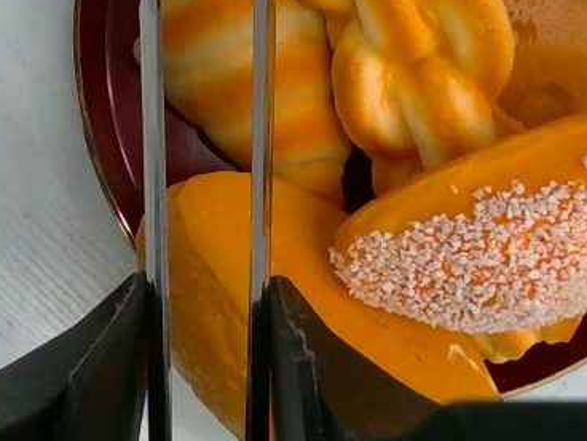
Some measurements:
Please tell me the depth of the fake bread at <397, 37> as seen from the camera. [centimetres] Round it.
20 cm.
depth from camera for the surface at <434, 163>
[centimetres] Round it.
22 cm.
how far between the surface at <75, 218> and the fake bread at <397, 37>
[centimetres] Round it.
15 cm.
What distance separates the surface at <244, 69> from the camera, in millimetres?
218 mm.
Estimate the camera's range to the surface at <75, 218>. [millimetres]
256 mm.
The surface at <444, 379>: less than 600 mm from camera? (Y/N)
Y.
